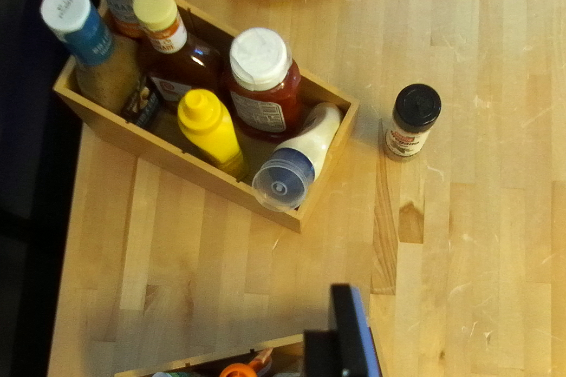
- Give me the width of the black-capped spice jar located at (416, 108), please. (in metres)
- It measures about 0.040 metres.
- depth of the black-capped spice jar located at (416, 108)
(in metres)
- Around 0.555 metres.
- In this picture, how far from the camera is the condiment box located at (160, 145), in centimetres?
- Its depth is about 57.2 centimetres.
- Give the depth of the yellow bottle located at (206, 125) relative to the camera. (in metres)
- The camera is 0.523 metres from the yellow bottle located at (206, 125).
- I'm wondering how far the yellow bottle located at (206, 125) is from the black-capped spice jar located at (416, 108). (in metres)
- About 0.204 metres, straight-line.
